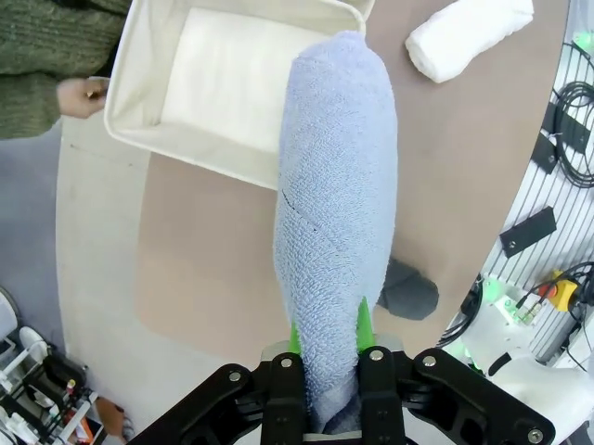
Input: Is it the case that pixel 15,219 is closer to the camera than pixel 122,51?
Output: no
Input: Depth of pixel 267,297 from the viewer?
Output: 58.4 cm
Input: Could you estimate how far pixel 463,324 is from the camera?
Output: 68.1 cm
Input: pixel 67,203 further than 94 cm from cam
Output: yes
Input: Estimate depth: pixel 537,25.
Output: 37.2 cm
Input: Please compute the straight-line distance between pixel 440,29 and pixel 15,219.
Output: 247.4 cm
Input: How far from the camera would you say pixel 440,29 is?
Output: 34.6 cm
